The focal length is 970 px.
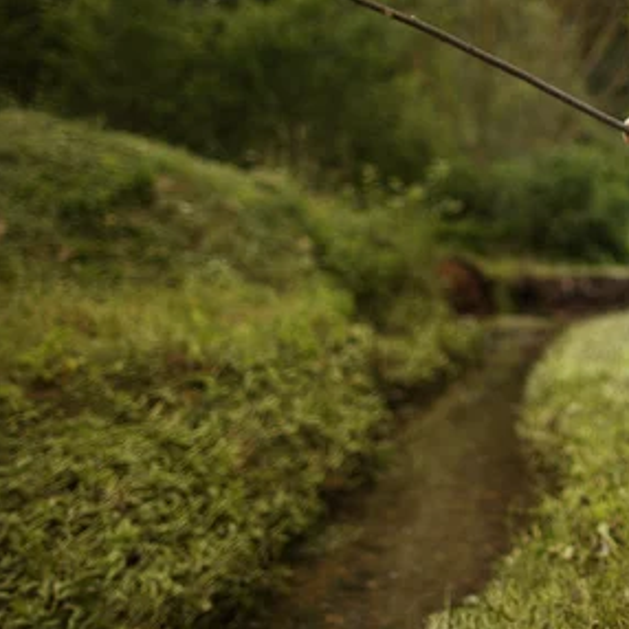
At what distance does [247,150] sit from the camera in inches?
503

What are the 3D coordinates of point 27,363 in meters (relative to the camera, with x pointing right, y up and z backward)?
(-1.54, -0.26, -5.54)

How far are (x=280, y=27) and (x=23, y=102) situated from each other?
11.4 ft

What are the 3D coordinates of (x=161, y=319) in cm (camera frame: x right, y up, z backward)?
(-104, -3, -689)

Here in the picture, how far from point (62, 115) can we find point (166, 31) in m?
1.51

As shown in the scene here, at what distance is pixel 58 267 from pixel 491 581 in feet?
14.9

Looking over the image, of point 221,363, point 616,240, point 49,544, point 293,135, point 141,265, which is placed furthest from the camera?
point 616,240

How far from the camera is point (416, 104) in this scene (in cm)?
1648

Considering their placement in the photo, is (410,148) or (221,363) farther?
(410,148)

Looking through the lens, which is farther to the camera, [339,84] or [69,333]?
[339,84]

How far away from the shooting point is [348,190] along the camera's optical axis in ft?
41.9

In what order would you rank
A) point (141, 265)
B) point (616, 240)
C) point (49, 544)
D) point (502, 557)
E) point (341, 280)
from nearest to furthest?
point (49, 544) → point (502, 557) → point (141, 265) → point (341, 280) → point (616, 240)

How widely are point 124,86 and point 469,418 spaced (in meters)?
5.76

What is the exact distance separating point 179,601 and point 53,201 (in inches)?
191

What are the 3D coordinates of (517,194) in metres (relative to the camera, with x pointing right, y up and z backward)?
(3.75, 2.21, -17.57)

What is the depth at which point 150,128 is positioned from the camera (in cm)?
1194

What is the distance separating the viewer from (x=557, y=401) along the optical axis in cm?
794

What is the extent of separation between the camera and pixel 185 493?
5171 mm

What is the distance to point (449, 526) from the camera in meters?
5.91

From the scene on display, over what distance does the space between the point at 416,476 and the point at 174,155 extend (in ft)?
16.1

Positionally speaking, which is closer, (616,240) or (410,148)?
(410,148)

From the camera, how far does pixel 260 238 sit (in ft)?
32.5

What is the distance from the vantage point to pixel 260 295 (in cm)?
862
